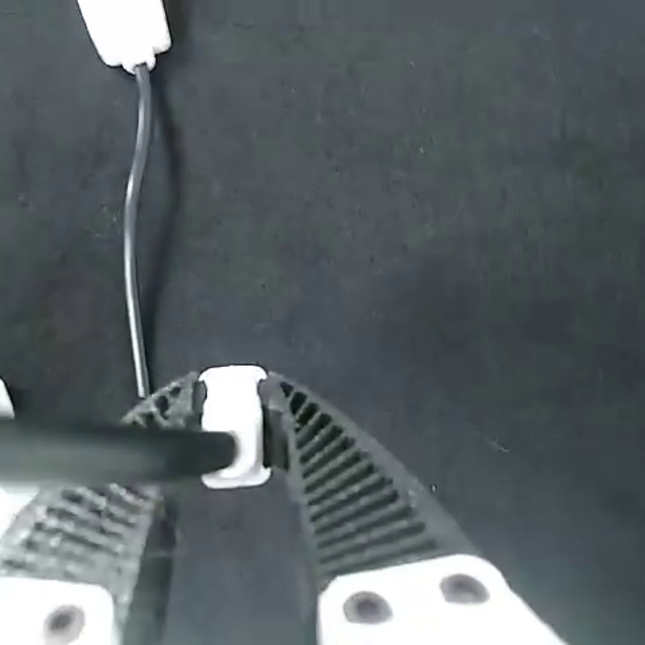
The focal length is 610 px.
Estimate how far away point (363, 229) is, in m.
0.233
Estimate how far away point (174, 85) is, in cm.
24.5
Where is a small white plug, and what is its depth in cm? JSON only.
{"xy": [128, 30], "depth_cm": 23.2}
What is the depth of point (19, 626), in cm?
7.1
